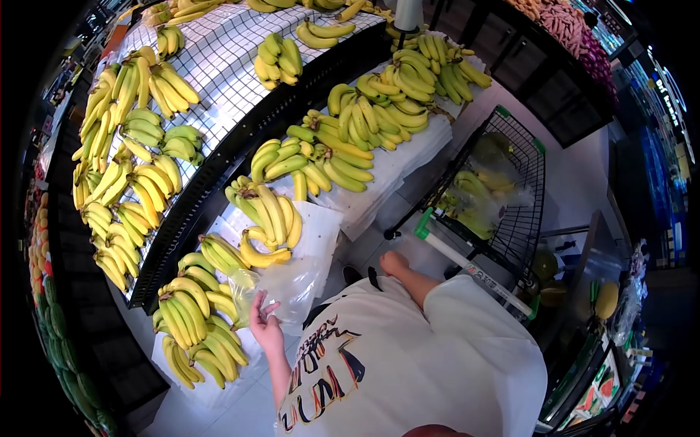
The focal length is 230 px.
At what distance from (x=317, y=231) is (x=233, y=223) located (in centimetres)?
38.1

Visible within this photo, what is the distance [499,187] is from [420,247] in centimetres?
67.5

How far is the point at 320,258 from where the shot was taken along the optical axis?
0.657 metres

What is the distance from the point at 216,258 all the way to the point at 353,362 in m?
0.653

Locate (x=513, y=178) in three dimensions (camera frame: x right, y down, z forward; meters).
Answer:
(0.820, -0.231, 1.011)

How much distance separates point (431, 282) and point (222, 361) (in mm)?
818

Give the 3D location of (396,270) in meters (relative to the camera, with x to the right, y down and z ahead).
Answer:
(0.102, 0.153, 0.665)

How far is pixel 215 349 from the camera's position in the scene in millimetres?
623

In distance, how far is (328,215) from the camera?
0.628m

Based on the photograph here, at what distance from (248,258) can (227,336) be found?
32.2 cm

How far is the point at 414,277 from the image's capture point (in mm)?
630

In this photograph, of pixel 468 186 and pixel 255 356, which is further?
pixel 468 186

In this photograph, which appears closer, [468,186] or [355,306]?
[355,306]

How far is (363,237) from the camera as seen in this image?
4.972 feet

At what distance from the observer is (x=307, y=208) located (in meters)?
0.646

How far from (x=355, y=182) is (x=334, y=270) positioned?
0.879 metres

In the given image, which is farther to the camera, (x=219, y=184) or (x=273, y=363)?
(x=219, y=184)

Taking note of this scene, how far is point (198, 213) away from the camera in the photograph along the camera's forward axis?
2.015 ft

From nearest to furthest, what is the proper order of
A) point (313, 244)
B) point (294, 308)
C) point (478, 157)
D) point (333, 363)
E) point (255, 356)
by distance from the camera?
point (333, 363) → point (294, 308) → point (313, 244) → point (255, 356) → point (478, 157)

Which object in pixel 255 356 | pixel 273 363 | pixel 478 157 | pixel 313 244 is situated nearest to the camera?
pixel 273 363

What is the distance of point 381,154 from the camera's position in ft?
2.714

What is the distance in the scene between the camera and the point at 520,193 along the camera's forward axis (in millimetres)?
803

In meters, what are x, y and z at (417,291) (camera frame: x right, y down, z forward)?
(0.148, 0.196, 0.581)
